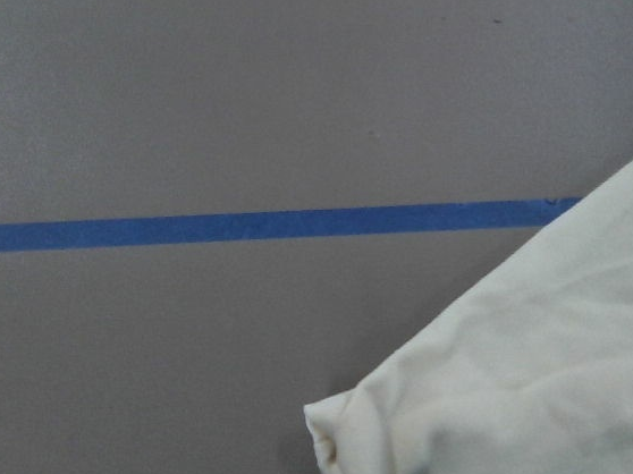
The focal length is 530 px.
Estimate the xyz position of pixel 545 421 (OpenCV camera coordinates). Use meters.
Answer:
(0.067, 0.054, 0.153)

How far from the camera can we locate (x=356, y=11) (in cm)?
20.9

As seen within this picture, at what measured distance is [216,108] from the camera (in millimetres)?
198

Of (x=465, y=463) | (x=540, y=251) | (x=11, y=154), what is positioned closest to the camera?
(x=465, y=463)

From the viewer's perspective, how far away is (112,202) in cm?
18.9

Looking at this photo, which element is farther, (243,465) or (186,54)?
(186,54)

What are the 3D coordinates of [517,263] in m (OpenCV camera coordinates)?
(0.066, 0.009, 0.170)

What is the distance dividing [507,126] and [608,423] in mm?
105

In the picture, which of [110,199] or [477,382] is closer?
[477,382]

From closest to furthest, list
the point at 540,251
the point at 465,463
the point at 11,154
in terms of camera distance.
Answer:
the point at 465,463
the point at 540,251
the point at 11,154

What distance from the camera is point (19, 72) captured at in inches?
8.08

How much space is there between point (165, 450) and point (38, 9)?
0.582ft

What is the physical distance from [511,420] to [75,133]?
177 mm

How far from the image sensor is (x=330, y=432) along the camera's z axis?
15.5cm

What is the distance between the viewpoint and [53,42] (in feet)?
0.685

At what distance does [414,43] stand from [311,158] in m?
0.063

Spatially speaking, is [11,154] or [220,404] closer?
[220,404]

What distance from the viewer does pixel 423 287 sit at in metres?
0.176

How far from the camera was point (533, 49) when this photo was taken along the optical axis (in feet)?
0.661

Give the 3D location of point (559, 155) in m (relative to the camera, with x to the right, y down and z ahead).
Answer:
(0.088, -0.029, 0.188)

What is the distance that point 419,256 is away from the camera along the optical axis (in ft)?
0.588

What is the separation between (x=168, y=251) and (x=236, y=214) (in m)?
0.026

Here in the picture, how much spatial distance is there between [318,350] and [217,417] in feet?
0.122
